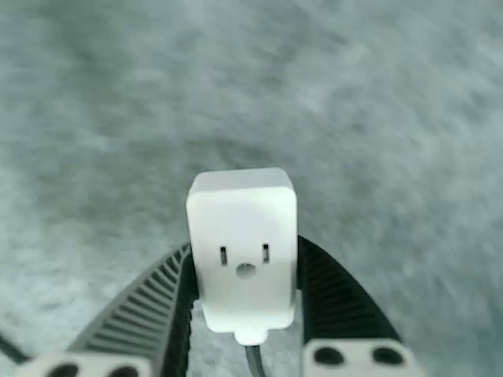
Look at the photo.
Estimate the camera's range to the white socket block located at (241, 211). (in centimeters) 10.1 cm
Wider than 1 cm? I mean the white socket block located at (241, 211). Yes
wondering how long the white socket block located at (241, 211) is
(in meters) 0.060 m
